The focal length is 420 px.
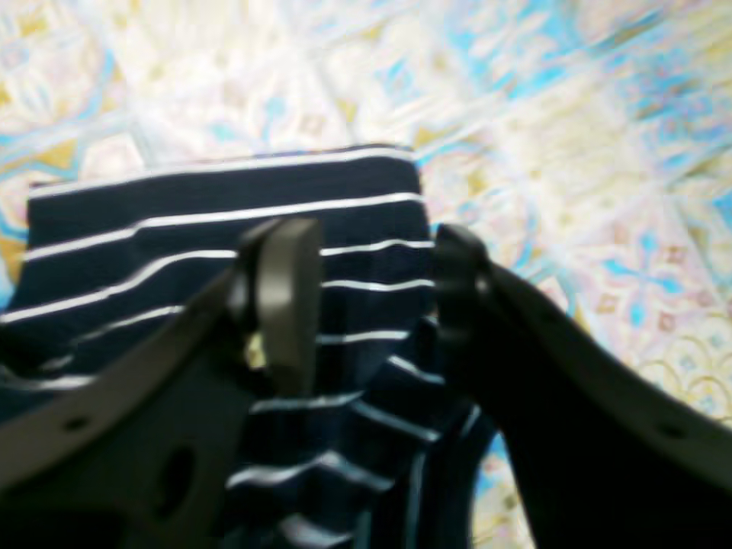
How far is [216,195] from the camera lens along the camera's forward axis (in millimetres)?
205

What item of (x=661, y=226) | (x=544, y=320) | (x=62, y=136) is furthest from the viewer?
(x=661, y=226)

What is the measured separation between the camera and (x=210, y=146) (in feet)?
0.675

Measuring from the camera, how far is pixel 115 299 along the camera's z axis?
18.9 cm

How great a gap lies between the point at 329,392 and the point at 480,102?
0.604ft

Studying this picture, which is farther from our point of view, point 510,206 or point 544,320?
point 510,206

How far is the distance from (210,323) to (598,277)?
23.9 cm

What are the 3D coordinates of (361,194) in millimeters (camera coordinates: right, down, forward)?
(-2, -42, 220)

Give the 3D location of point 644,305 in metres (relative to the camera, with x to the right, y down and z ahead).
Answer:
(0.172, 0.019, 0.254)

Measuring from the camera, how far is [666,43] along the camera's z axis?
285mm

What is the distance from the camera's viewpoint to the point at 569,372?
6.6 centimetres

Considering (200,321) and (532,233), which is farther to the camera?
(532,233)

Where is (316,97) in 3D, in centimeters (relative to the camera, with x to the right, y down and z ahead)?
(-2.6, -9.4, 22.1)

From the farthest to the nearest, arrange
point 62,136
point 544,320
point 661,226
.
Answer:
point 661,226
point 62,136
point 544,320

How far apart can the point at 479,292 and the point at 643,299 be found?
0.220 metres

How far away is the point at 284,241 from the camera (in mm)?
93

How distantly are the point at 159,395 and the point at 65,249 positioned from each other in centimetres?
16.2

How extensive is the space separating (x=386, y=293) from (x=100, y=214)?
0.451ft

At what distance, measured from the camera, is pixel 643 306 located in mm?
254

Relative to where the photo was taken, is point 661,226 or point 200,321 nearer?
point 200,321

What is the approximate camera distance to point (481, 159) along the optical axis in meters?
0.239

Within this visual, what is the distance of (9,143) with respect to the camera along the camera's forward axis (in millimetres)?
186

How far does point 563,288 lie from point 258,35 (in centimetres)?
21.8
